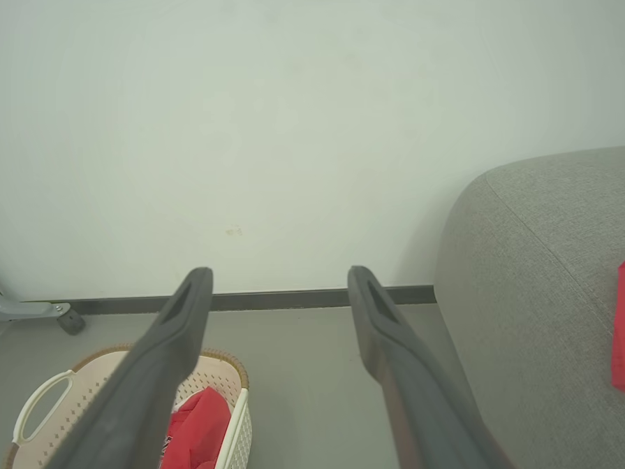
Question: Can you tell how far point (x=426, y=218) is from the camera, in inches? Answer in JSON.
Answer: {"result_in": 25.2}

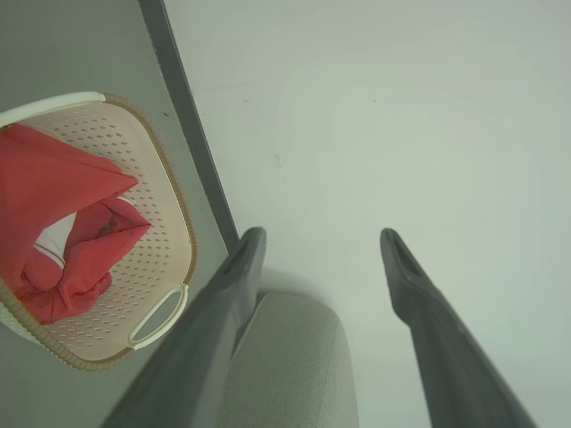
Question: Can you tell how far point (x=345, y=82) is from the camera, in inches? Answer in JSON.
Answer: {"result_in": 21.1}

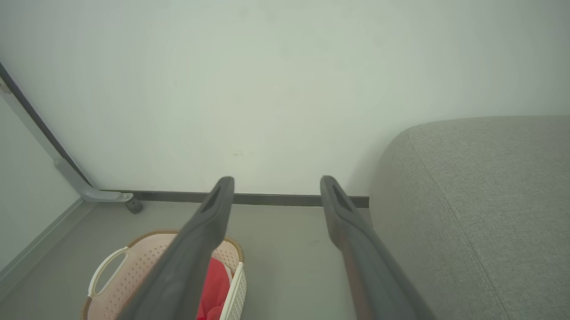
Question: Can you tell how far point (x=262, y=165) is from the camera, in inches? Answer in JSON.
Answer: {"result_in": 26.2}

